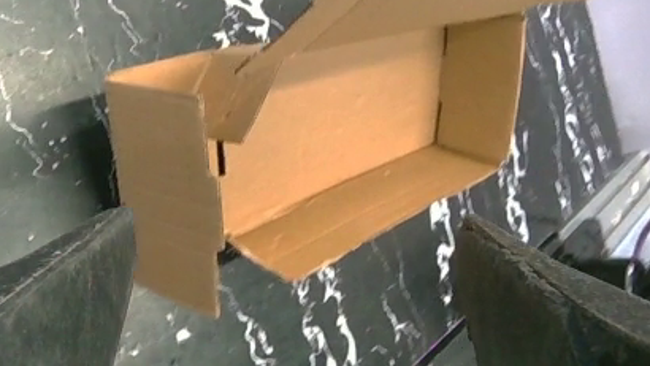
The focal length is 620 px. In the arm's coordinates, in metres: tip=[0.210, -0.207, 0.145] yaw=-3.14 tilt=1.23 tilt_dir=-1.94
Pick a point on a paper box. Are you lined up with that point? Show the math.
Paper box: at (343, 129)
Spot straight below the gripper: (50, 244)
Error right in the picture ~ 0.148 m
Error up in the picture ~ 0.067 m
Picture right, in the arm's axes = (cos(yaw), sin(yaw)) = (cos(-3.14), sin(-3.14)) = (-1.000, -0.002)
Picture up, in the arm's axes = (-sin(yaw), cos(yaw)) = (0.002, -1.000)
Move = error right * picture right + error up * picture up = 0.148 * (-1.000, -0.002) + 0.067 * (0.002, -1.000) = (-0.148, -0.067) m
Target = tip + move = (0.210, -0.207) + (-0.148, -0.067) = (0.062, -0.274) m
Length of the move = sqrt((-0.148)**2 + (-0.067)**2) = 0.162 m
Lined up (within 0.02 m)? 0.162 >= 0.02, so no
